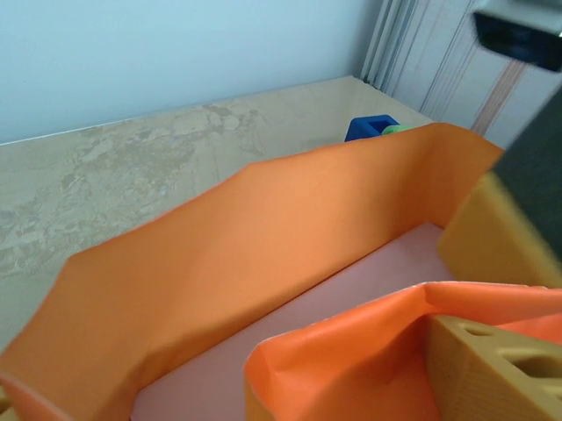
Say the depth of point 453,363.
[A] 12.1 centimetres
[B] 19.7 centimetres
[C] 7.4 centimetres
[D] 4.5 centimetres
C
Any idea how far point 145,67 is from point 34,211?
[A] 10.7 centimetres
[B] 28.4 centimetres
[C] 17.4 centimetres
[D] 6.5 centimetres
B
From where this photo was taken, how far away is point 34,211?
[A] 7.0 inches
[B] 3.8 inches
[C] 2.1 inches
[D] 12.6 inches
D
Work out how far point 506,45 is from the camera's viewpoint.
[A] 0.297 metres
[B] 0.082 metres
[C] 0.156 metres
C
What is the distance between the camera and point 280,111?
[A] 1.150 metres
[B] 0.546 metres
B
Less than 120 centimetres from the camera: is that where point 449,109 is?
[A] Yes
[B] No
A
